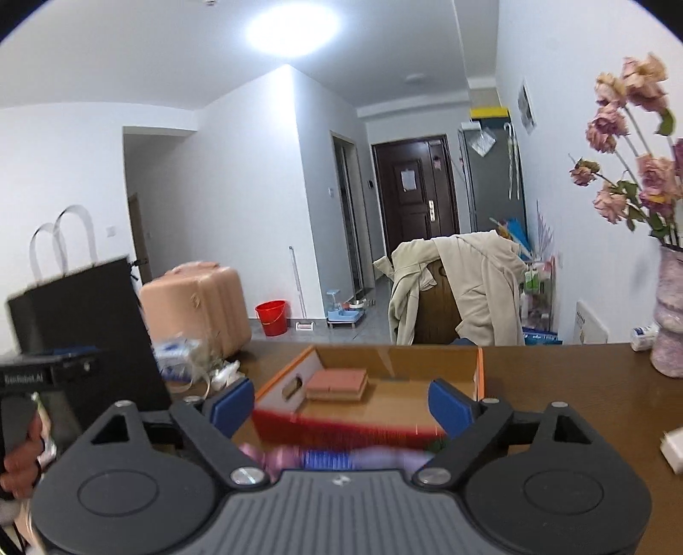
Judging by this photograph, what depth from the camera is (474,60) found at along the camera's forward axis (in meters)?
2.213

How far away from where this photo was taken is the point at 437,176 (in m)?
4.254

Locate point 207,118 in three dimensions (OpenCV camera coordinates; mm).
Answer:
(-1555, -2175, 2913)

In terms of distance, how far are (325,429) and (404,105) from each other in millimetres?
4663

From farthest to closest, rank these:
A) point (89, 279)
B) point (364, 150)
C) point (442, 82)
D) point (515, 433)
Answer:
point (364, 150), point (442, 82), point (89, 279), point (515, 433)

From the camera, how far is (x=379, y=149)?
14.497ft

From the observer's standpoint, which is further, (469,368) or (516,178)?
(516,178)

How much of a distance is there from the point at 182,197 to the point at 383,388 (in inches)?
149.40

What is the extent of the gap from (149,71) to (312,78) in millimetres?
1782

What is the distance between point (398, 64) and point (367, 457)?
12.134 feet

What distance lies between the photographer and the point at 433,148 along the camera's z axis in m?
4.127

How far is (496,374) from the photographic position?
1.778 ft

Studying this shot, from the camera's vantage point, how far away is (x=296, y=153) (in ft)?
8.859

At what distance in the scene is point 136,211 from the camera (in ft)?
12.481

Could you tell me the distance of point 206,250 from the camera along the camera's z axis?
3.464m

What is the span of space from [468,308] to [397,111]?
4.080 m

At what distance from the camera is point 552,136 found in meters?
1.242

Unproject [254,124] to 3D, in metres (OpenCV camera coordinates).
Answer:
(-0.904, -1.875, 2.742)

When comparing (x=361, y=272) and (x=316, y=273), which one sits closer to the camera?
(x=316, y=273)

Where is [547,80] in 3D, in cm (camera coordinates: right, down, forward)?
(100.9, -113.1, 101.3)

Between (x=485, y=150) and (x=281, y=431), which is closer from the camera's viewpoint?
(x=281, y=431)

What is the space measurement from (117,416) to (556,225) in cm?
203.8

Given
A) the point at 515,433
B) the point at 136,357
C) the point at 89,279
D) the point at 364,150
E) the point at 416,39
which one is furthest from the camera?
the point at 364,150
